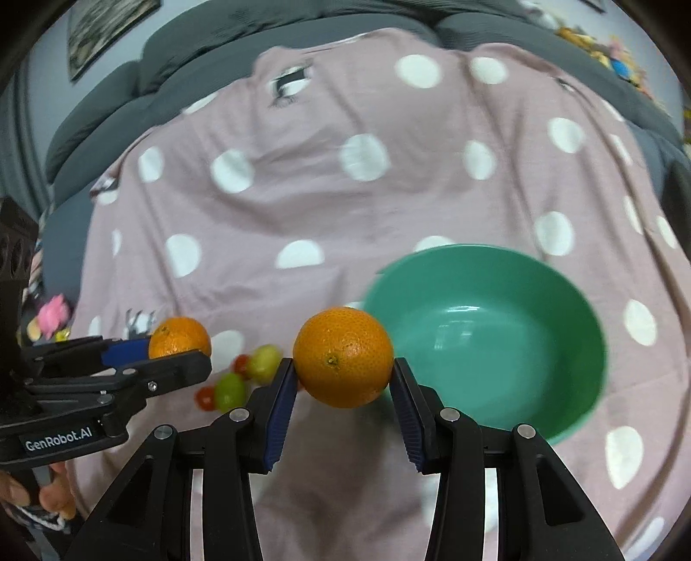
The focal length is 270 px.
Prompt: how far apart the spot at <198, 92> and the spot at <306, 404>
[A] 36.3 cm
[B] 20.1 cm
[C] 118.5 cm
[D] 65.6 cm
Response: D

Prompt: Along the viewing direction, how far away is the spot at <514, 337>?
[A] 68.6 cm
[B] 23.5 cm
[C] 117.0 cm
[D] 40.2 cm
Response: B

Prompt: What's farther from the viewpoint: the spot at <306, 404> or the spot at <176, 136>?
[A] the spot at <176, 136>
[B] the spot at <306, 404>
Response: A

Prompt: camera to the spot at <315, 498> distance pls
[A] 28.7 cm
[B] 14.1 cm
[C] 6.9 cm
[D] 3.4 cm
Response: B

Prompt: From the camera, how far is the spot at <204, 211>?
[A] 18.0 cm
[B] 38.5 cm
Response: B

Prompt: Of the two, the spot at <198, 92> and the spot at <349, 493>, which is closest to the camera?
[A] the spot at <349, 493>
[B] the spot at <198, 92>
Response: A

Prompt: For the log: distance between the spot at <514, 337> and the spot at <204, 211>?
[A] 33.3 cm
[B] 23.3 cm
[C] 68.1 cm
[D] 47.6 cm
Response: D

